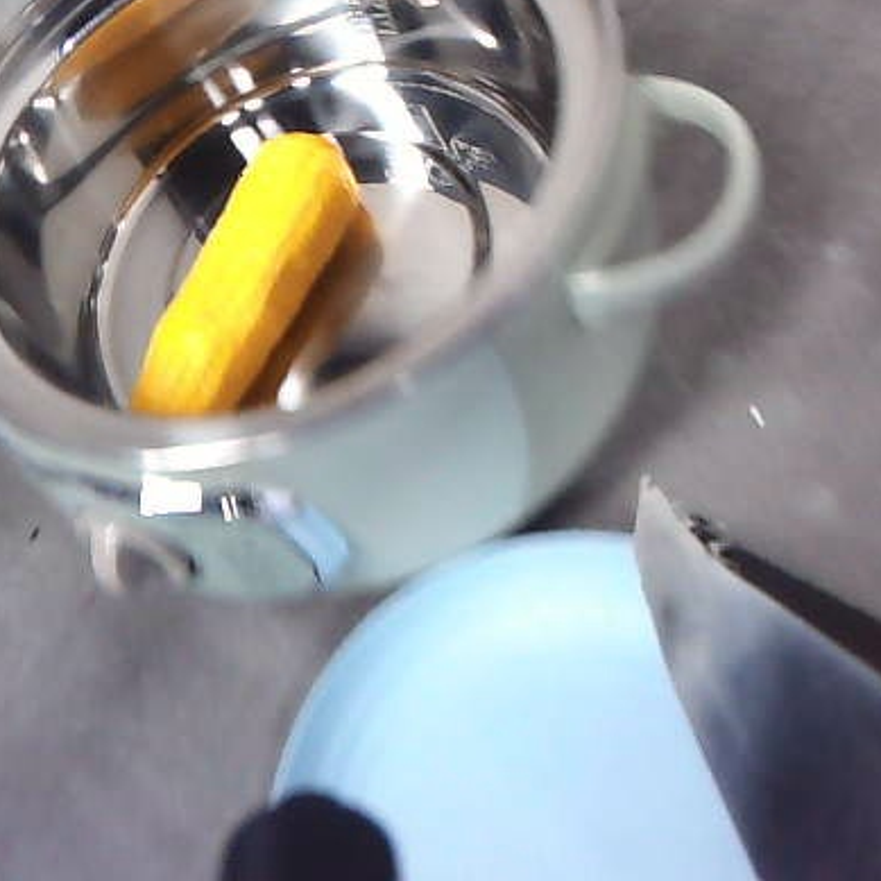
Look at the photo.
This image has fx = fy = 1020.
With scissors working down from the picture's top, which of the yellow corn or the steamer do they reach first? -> the yellow corn
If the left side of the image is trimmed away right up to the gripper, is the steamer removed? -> no
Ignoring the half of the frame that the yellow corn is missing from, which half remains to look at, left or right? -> left
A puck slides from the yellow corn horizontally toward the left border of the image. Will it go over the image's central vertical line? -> no
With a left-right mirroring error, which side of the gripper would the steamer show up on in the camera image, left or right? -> left
